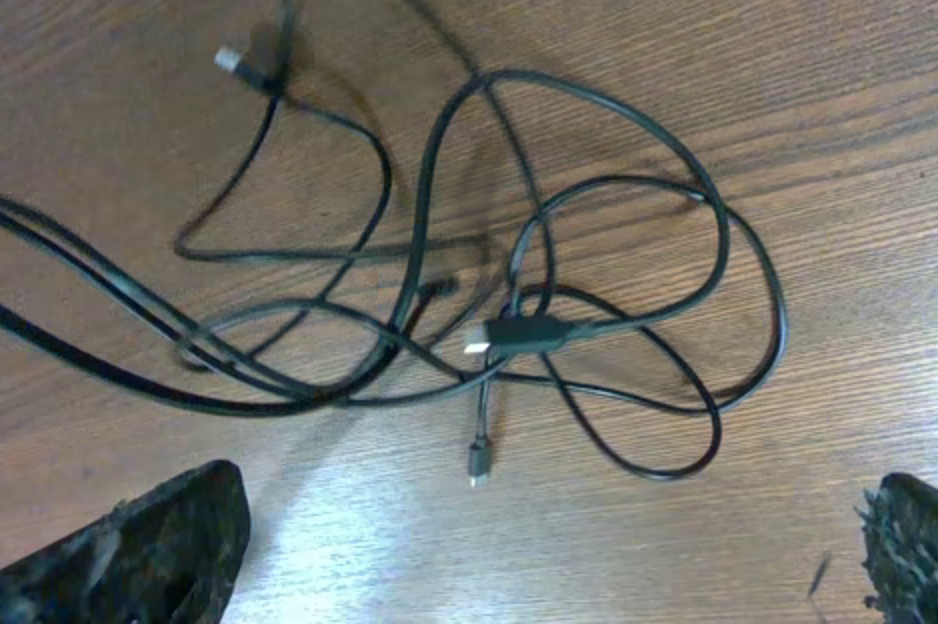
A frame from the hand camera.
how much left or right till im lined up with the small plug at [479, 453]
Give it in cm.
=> 4 cm left.
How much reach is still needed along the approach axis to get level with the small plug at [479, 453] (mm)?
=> 161 mm.
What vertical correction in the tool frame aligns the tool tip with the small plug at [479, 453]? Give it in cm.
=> 13 cm down.
